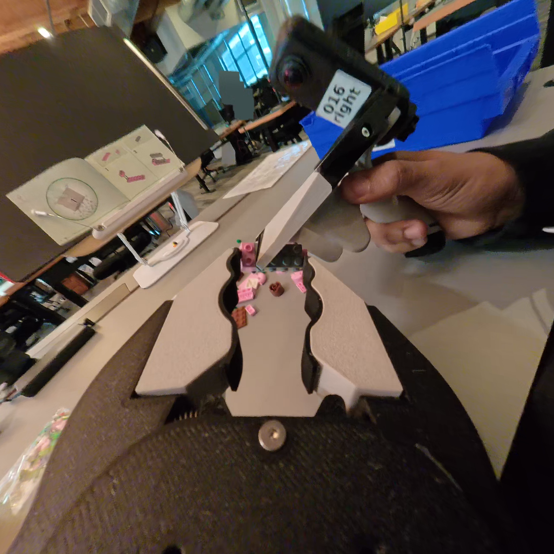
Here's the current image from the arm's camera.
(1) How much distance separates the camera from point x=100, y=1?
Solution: around 132.5 in
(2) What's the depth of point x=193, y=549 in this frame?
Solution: around 1.4 in
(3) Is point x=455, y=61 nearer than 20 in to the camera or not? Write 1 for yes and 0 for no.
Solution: 1
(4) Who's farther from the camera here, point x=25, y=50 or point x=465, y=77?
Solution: point x=25, y=50
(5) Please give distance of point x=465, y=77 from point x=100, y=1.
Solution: around 220.4 in
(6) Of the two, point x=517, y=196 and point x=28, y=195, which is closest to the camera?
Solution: point x=517, y=196
